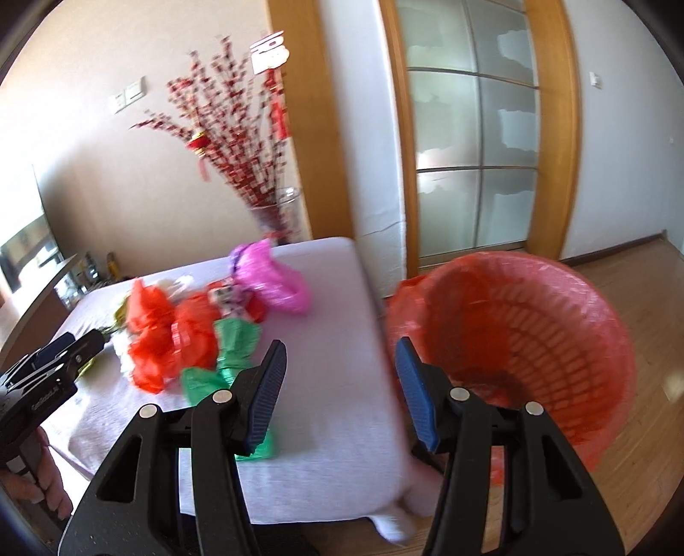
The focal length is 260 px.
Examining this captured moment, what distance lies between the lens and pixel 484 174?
118.5 cm

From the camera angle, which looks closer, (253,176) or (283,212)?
(253,176)

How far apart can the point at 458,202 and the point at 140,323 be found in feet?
4.664

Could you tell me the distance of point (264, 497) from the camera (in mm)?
133

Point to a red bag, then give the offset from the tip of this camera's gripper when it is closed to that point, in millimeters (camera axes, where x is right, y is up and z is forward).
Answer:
(534, 324), offset (292, -34, 189)

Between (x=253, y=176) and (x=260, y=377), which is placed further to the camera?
(x=253, y=176)

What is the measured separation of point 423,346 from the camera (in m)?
0.219

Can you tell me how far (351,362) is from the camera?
231mm

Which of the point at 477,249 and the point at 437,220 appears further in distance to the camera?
the point at 477,249

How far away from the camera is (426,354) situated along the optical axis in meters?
0.211

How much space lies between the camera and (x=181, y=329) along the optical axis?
21.2cm

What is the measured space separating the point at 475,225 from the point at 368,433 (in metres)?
1.471

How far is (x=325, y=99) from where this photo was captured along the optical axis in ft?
2.279

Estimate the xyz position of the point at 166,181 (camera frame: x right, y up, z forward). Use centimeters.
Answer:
(-66.3, 36.4, 78.9)

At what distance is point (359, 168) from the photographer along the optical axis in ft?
2.821

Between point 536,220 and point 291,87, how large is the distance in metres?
1.497

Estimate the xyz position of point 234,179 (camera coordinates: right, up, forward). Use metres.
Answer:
(-0.228, 0.210, 0.501)

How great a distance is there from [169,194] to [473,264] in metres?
1.019

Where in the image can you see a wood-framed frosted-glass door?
(470, 141)
